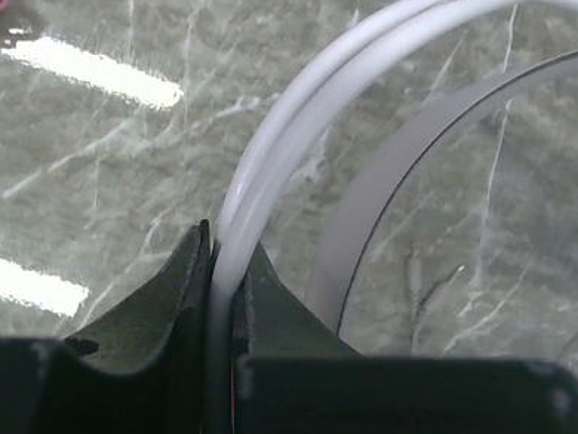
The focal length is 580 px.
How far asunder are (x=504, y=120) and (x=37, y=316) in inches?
11.92

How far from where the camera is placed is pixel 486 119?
0.359m

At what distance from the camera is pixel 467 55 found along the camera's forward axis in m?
0.351

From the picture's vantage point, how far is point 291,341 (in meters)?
0.080

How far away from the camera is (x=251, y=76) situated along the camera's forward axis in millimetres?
330

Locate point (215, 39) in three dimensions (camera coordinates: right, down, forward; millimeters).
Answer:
(-42, -101, 323)

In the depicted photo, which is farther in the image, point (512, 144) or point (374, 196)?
point (512, 144)

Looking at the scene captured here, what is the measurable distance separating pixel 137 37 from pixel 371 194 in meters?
0.216

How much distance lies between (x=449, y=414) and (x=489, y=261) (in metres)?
0.363

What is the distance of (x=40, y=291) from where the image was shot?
32.9 centimetres

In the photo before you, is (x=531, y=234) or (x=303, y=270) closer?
(x=303, y=270)

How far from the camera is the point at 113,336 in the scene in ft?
0.254

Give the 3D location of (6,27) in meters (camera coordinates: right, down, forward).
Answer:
(-0.155, -0.104, 0.301)

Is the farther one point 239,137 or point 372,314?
point 372,314

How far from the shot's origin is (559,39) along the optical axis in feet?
1.181

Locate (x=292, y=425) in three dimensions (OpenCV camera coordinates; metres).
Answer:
(0.000, 0.011, 0.032)

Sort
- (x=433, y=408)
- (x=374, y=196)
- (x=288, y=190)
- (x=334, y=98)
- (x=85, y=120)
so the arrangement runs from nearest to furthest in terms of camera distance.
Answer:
(x=433, y=408) < (x=334, y=98) < (x=374, y=196) < (x=85, y=120) < (x=288, y=190)

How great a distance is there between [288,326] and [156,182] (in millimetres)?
258

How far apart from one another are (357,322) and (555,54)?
0.206 metres

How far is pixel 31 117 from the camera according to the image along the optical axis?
1.023ft

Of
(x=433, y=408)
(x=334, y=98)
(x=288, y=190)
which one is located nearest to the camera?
(x=433, y=408)

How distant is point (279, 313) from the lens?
0.299 feet

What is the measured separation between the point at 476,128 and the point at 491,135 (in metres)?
0.011
